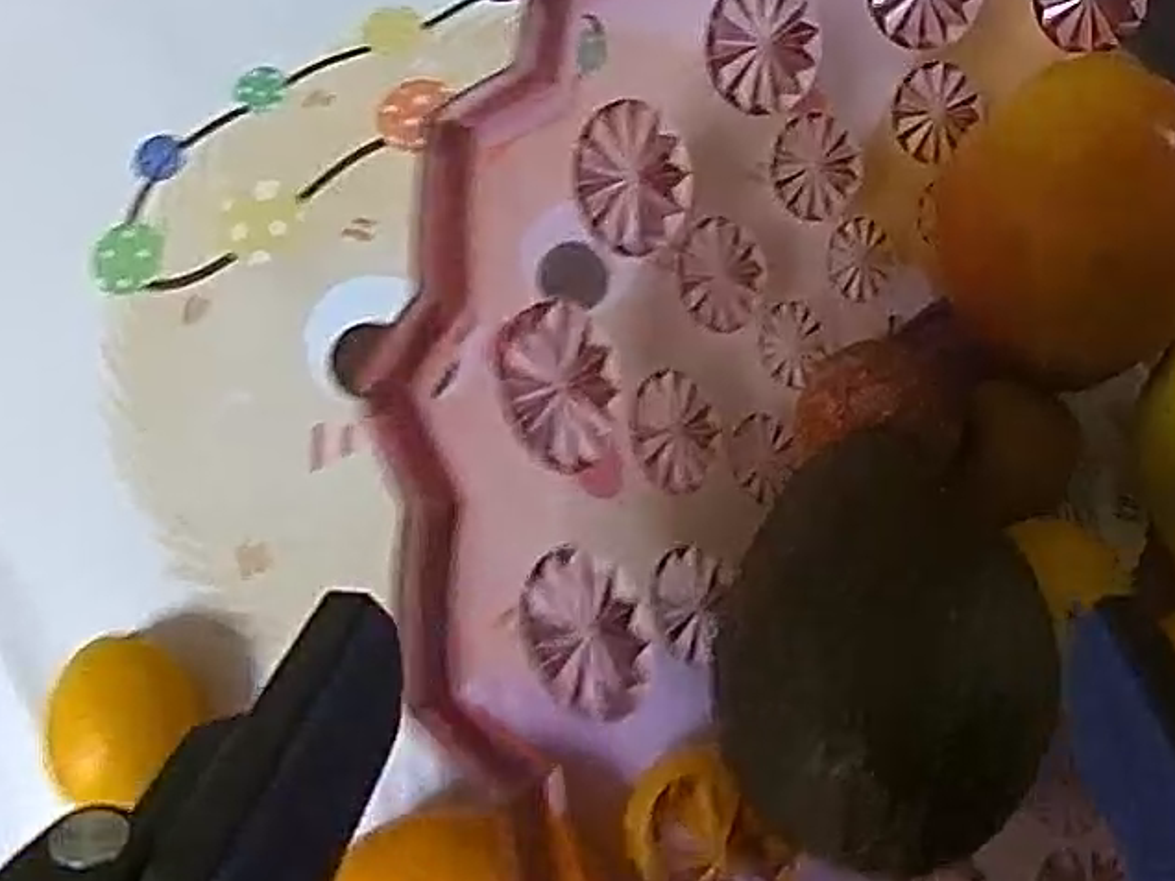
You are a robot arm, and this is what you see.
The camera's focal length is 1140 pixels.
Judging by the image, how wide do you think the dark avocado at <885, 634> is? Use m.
I'd say 0.056 meters.
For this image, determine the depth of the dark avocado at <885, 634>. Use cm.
About 16.2 centimeters from the camera.
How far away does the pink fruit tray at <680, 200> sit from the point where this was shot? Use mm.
Close to 222 millimeters.
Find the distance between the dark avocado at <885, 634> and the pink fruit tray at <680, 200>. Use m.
Around 0.098 meters.
